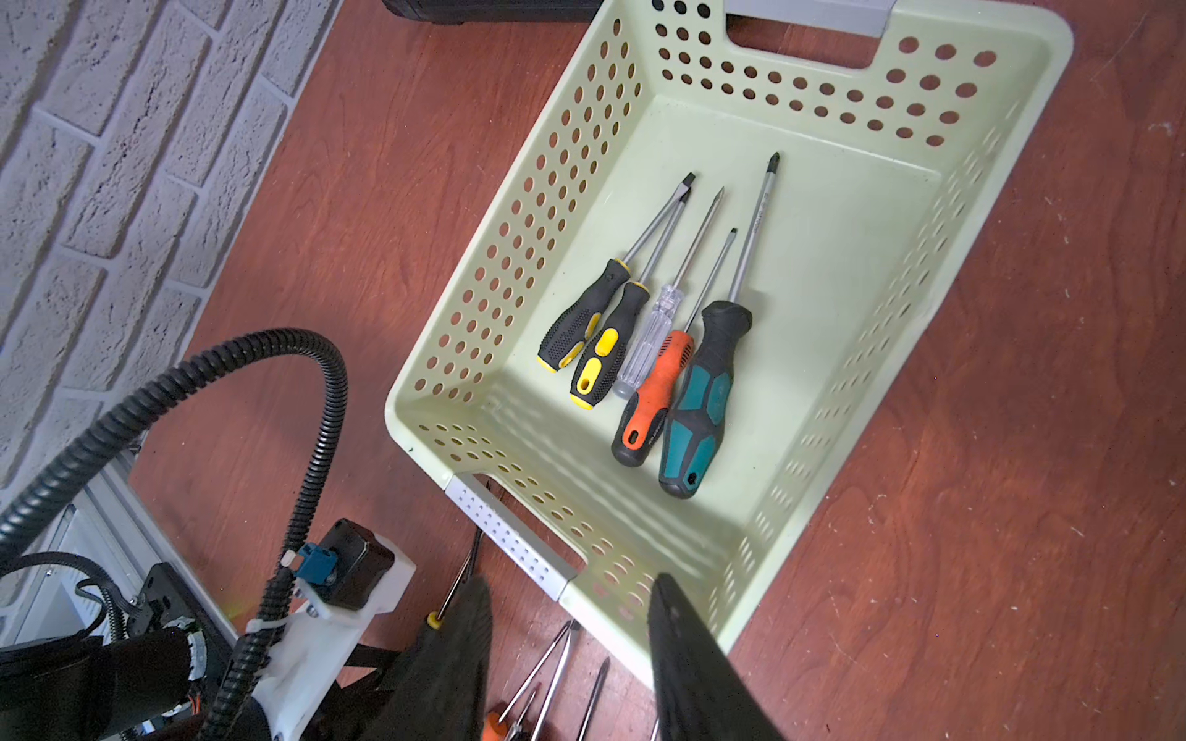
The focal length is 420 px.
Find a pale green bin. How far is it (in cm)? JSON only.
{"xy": [1000, 160], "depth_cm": 15.9}
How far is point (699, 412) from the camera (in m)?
0.232
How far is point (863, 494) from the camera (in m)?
0.223
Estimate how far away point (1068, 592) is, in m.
0.189
